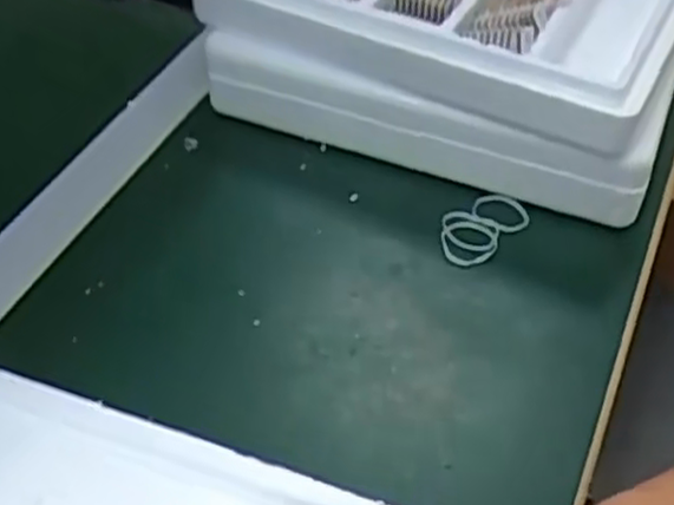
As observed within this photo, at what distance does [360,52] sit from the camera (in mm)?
483

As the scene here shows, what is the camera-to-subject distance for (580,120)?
1.446 feet

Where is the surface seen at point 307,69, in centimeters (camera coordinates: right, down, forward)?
(-1.7, -10.5, 50.2)

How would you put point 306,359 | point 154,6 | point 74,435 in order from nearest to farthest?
point 74,435
point 306,359
point 154,6

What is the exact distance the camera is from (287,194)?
514 mm

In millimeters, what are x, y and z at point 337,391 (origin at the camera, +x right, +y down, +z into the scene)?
(0, 69, 437)

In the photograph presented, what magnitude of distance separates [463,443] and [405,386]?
0.04 m

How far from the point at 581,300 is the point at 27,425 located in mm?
288

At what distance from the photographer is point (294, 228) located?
49.6 centimetres

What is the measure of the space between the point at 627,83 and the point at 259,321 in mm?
226

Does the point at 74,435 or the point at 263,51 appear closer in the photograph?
the point at 74,435

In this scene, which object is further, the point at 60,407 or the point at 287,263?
the point at 287,263

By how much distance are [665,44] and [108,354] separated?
355mm

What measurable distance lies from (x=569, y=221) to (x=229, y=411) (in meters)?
0.22

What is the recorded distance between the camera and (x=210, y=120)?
0.55 m

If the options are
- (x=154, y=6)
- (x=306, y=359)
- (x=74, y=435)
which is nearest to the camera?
(x=74, y=435)

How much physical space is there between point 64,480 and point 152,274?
129mm

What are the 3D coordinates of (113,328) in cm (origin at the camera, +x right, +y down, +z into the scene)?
(-11.2, 3.8, 44.5)

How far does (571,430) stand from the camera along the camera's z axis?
444 millimetres

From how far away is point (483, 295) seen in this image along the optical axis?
46.3cm

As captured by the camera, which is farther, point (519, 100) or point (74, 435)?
point (519, 100)

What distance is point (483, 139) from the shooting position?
0.48 meters

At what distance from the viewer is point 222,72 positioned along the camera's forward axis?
0.53m
